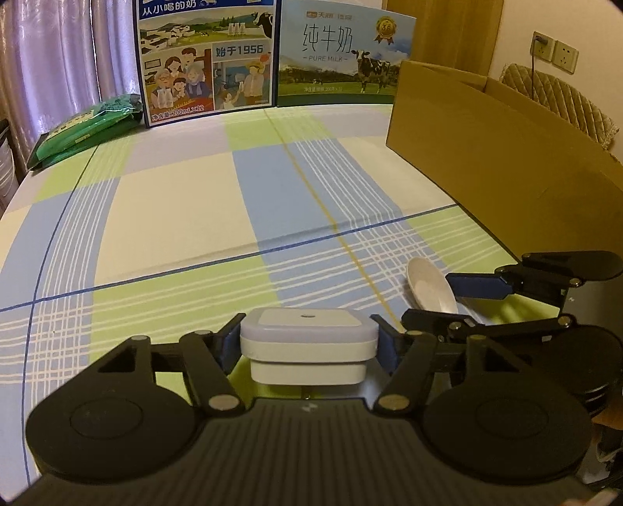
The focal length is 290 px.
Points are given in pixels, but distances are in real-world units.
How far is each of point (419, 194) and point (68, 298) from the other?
0.37m

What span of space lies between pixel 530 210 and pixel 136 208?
1.271 ft

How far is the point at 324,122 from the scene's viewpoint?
428 millimetres

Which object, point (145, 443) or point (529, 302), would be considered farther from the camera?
point (529, 302)

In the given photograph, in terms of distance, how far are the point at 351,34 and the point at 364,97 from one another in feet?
0.43

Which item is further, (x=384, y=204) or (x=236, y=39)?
(x=236, y=39)

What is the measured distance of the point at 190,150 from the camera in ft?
1.13

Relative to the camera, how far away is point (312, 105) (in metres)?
0.48

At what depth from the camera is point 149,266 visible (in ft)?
0.69

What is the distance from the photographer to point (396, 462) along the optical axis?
0.137 ft

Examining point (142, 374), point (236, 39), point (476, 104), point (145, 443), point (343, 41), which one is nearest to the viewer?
point (145, 443)

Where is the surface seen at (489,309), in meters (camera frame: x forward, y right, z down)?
(0.203, 0.148, 0.050)

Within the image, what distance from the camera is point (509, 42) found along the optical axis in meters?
0.60

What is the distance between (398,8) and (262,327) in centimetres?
76.1

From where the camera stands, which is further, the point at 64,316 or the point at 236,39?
the point at 236,39

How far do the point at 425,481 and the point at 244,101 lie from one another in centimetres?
51.0

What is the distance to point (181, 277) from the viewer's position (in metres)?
0.21

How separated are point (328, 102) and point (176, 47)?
0.940ft

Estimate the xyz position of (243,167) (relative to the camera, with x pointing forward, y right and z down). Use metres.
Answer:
(0.317, -0.076, -0.092)

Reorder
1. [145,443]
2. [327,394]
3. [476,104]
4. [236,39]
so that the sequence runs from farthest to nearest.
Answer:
[236,39] > [476,104] > [327,394] > [145,443]

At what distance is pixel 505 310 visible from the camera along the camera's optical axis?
0.20 m

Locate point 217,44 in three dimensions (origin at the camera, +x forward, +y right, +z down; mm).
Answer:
(346, -141, -310)

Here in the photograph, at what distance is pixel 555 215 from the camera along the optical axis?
7.41 inches
